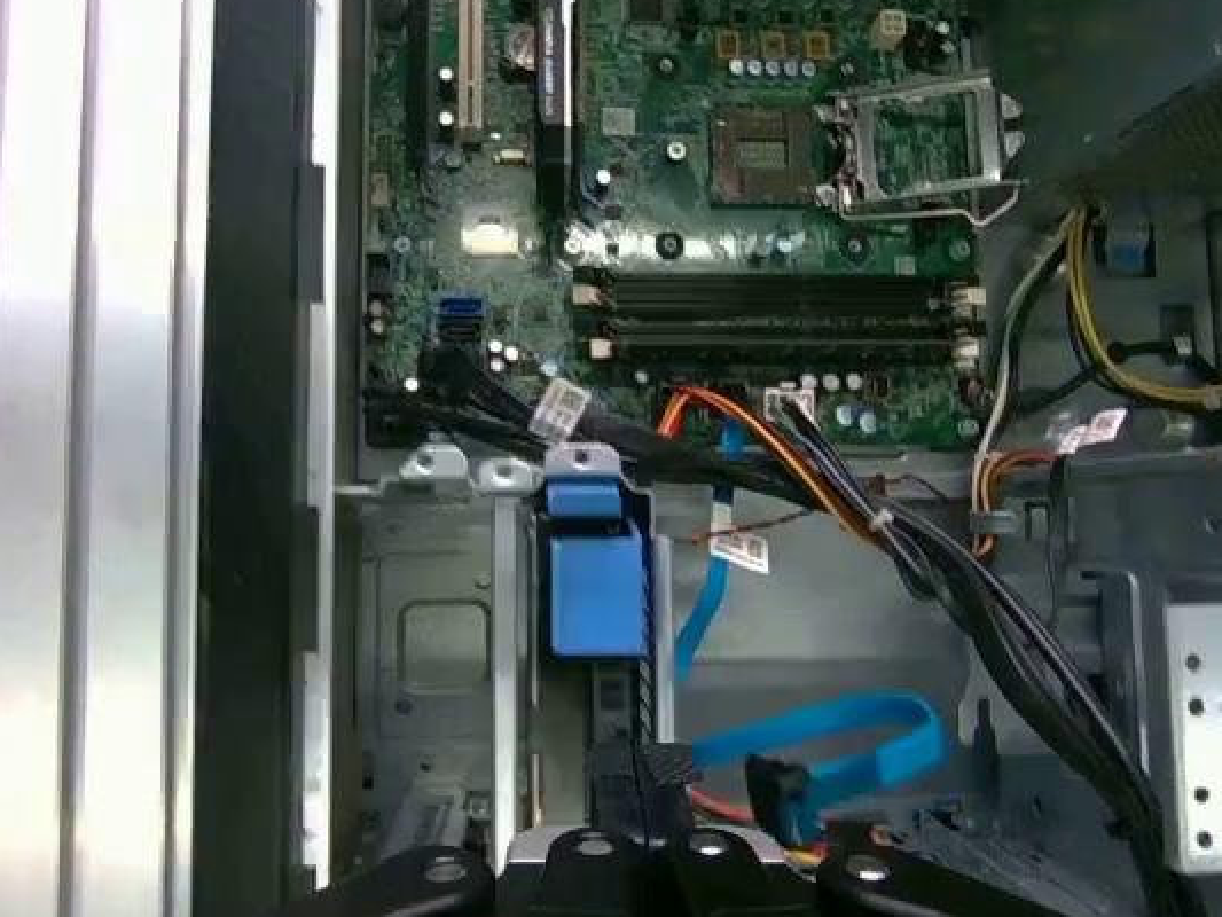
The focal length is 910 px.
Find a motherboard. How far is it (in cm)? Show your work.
Position in the image: (620, 58)
Edge pixels: (370, 161), (966, 161)
Size in the image = 966 - 370 = 596 px
Physical size ≈ 24.1 cm
Depth = focal length × physical size / size in the image = 910 × 24.1 / 596 = 36.8 cm
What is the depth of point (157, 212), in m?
0.372
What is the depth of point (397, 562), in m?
0.360
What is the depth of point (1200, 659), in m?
0.210
